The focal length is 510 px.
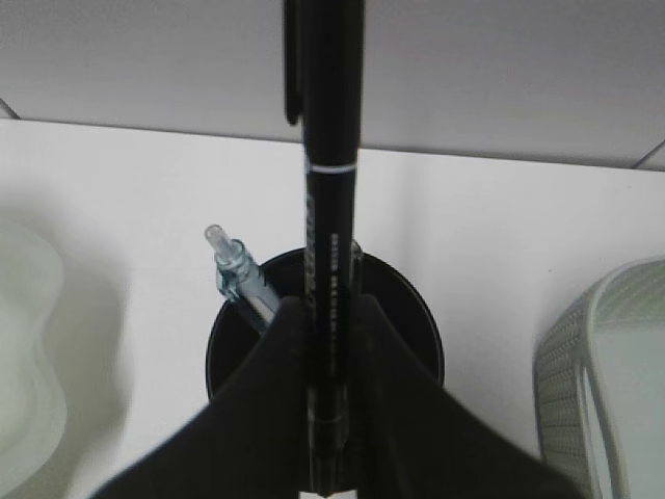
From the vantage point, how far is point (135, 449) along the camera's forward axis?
0.252m

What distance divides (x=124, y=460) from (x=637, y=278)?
252 mm

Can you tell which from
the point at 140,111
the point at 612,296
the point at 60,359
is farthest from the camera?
the point at 140,111

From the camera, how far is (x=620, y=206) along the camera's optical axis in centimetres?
31.4

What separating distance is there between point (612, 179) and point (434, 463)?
31.3cm

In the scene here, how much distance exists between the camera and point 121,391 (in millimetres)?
261

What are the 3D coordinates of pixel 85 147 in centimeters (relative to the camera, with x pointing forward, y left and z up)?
(32.6, 15.8, 5.3)

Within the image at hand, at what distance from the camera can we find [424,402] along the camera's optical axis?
77mm

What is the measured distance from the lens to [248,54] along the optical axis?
260mm

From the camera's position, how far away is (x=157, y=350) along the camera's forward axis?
0.882 feet

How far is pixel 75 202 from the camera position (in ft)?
1.015

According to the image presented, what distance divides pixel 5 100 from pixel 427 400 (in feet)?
1.129

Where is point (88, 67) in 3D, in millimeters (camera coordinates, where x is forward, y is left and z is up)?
(281, 134, 89)

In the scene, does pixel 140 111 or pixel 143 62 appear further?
pixel 140 111

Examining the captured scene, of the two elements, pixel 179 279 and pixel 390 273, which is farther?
pixel 179 279

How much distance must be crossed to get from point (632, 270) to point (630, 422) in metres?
0.103

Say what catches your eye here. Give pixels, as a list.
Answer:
- clear blue pen [241,279]
- black pen [330,177]

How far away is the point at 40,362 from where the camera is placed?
9.81 inches
